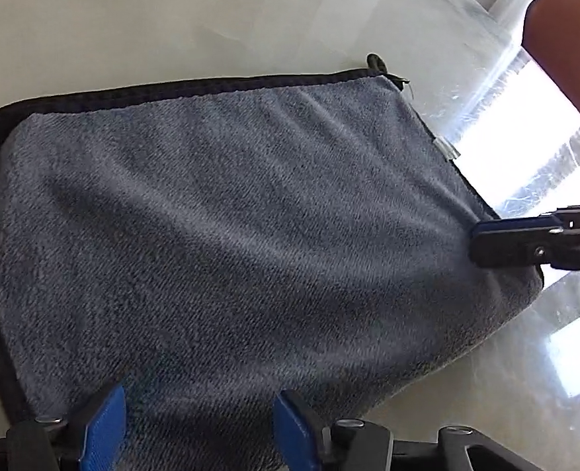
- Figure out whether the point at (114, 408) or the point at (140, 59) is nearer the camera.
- Going with the point at (114, 408).
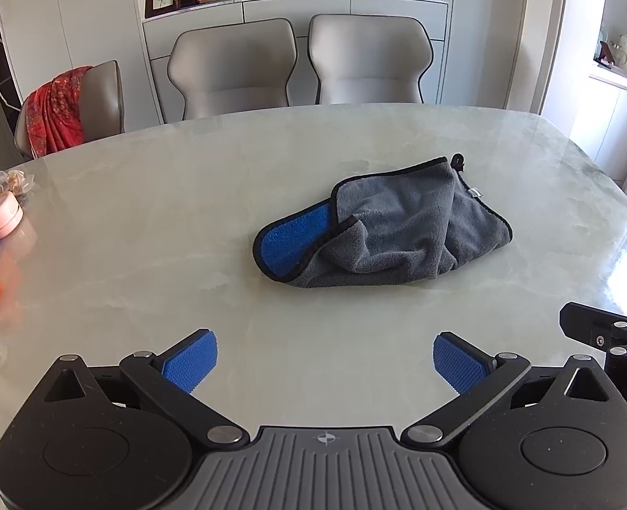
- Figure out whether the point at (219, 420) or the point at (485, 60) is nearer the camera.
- Going with the point at (219, 420).
